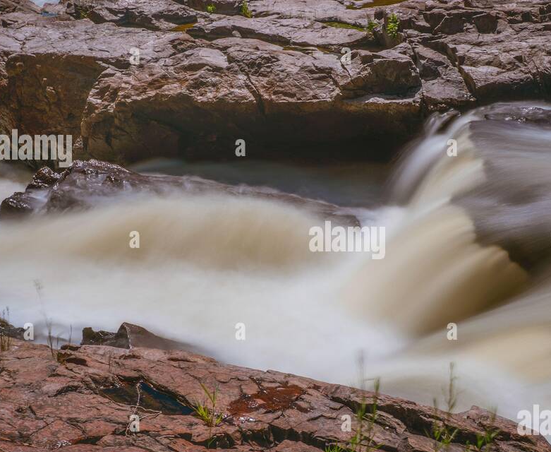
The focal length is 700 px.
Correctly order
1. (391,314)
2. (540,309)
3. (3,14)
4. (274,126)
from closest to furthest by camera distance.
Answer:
1. (540,309)
2. (391,314)
3. (274,126)
4. (3,14)

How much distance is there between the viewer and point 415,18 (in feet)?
39.5

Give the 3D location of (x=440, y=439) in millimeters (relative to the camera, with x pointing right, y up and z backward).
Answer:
(995, -1290, -4116)

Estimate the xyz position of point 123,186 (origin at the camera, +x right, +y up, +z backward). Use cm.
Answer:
(-211, 55, -1021)

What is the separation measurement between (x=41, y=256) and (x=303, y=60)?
463cm

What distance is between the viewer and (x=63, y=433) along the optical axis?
398 centimetres

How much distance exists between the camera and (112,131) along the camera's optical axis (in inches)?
436

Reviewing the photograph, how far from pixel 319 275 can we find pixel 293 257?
1.55ft

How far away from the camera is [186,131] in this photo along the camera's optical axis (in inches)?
433

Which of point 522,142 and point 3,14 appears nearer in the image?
point 522,142

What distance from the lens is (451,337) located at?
6291mm

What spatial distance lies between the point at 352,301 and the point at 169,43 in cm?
582

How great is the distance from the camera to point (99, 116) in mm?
11002

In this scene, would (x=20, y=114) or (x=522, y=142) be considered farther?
(x=20, y=114)

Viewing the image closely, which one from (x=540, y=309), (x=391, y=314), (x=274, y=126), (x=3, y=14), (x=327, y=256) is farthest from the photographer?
(x=3, y=14)

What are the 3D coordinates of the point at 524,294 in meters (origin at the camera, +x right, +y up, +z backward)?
(2.40, -0.65, -6.59)

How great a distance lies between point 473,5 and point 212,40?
4.55 meters

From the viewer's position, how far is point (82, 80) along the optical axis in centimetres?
1170

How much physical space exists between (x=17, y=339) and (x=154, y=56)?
5901 mm

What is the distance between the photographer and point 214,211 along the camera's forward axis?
961cm

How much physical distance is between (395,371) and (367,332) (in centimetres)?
121

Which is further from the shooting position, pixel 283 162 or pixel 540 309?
pixel 283 162

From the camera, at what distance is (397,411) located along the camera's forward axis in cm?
434
